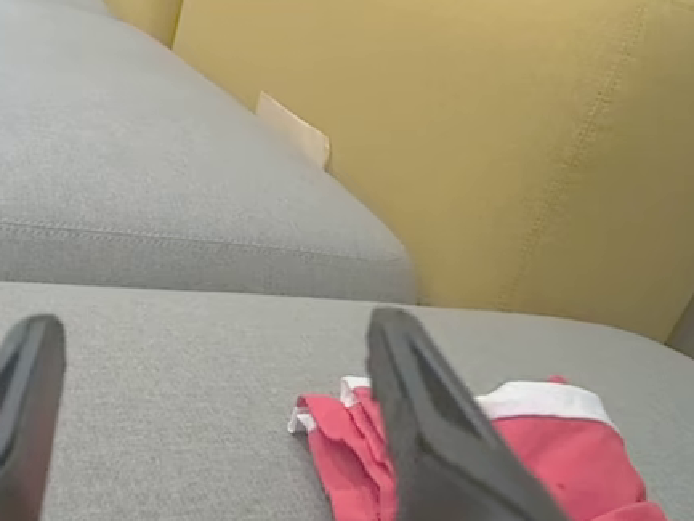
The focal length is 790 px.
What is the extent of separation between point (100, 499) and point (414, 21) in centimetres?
82.4

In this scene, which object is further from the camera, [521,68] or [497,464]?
[521,68]

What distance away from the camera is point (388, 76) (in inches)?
40.39

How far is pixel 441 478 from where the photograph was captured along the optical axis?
8.1cm

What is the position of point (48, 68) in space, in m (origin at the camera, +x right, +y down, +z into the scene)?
(-0.381, -0.249, 0.963)

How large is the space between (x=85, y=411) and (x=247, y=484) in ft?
0.261

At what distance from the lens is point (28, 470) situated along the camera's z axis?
79 mm

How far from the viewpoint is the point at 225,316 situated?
488mm

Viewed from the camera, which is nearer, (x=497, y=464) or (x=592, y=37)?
(x=497, y=464)

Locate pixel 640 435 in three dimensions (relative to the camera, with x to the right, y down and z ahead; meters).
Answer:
(0.180, 0.109, 0.521)

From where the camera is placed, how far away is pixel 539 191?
0.831 meters

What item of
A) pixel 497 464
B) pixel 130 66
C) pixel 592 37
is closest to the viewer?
pixel 497 464

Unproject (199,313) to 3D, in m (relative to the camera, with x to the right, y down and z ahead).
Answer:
(-0.092, 0.033, 0.482)

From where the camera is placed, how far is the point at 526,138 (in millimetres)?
836

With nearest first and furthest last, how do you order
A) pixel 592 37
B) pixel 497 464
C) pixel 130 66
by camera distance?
pixel 497 464 < pixel 592 37 < pixel 130 66

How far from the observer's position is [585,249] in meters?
0.857

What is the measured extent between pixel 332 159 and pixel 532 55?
345 mm

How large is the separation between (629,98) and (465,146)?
0.173 metres

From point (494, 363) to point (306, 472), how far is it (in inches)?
9.08

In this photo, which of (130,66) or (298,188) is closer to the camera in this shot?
(298,188)

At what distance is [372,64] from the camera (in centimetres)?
105.8

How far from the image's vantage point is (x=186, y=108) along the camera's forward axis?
3.312 ft

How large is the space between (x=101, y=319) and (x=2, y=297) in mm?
58
